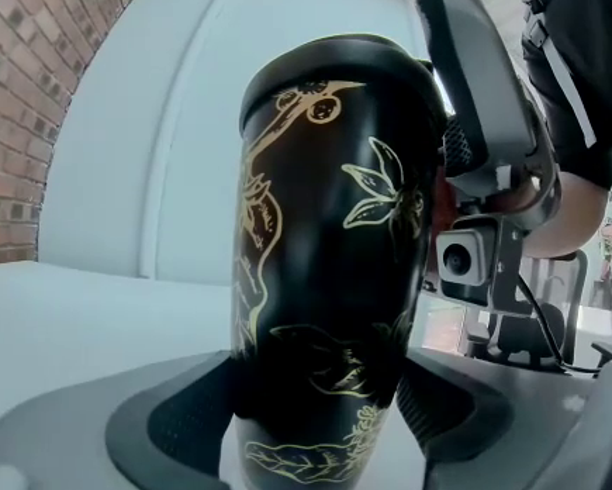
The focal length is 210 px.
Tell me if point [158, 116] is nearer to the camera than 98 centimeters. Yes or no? yes
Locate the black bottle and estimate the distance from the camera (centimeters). [321, 272], 7 centimeters
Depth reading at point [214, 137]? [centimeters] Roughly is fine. about 54 centimeters
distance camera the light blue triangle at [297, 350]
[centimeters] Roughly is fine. I don't see a light blue triangle.
